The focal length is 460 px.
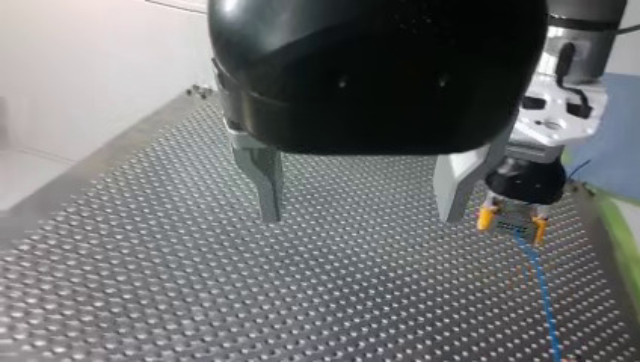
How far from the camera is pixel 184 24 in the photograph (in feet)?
4.549

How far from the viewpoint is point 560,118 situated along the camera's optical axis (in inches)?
13.77

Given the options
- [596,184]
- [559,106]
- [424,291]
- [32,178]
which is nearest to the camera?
[559,106]

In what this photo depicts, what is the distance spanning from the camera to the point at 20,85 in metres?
1.643

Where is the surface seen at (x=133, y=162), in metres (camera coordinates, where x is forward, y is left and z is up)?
(0.697, 0.290, 0.050)

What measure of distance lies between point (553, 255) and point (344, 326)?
14.08 inches

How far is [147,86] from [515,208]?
1.376 m

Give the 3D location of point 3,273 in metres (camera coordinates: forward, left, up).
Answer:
(0.485, 0.340, -0.083)

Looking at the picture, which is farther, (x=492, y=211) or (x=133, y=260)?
(x=133, y=260)

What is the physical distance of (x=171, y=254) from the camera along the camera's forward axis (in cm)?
55.0

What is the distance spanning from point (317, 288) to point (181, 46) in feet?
3.743

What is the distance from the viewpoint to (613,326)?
0.567 meters

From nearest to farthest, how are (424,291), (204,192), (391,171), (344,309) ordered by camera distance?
1. (344,309)
2. (424,291)
3. (204,192)
4. (391,171)

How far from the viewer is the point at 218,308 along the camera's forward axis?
49.4cm

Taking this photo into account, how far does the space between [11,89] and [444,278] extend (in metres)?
1.749

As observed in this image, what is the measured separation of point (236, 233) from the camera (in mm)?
601

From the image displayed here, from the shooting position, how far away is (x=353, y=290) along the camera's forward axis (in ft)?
1.805

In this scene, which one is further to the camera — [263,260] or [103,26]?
[103,26]

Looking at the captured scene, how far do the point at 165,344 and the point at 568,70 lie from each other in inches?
17.23

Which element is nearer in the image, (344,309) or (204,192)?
(344,309)

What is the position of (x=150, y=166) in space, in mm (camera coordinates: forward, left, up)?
(694, 264, 43)

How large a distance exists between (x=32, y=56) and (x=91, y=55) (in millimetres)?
235

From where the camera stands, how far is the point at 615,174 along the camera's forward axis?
97.9cm
